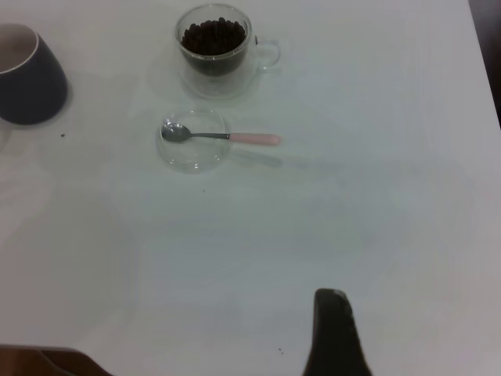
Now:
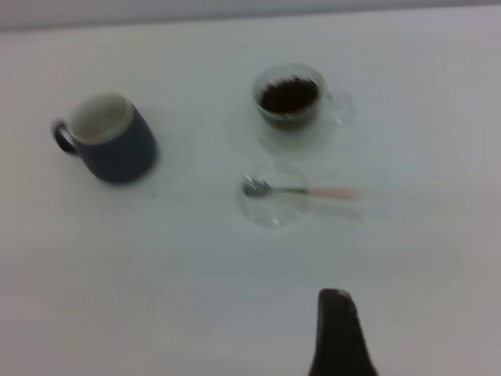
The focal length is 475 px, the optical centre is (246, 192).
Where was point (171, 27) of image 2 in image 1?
out of view
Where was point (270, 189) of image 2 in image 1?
[190, 135]
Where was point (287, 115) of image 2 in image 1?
[212, 59]
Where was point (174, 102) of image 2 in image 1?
[89, 39]
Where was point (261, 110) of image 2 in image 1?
[184, 51]
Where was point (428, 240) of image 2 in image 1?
[343, 188]
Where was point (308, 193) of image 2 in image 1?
[229, 139]
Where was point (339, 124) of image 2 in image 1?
[263, 72]
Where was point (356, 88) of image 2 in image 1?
[282, 36]
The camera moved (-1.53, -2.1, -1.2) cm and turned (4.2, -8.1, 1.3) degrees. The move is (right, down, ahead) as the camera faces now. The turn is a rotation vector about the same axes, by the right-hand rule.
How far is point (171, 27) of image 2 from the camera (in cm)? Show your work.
In image 1: out of view, so can't triangulate
Depth ≈ 73.8 cm
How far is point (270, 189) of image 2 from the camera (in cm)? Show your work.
In image 1: (190, 135)
Lens distortion: small
With the camera's turn undone = (190, 135) rotated by (-4.2, 8.1, -1.3) degrees = (257, 171)
Disparity in y = 171 - 189 = -18 px
Pixels from centre = 171 - 192 = -21 px
Depth = (focal length × move down - pixels from centre × move ahead) / disparity = (475 × (-2.1) - (-21) × (-1.2)) / (-18) = (-997.5 - 25.2) / (-18) = -1022.7 / (-18) = 56.8 cm
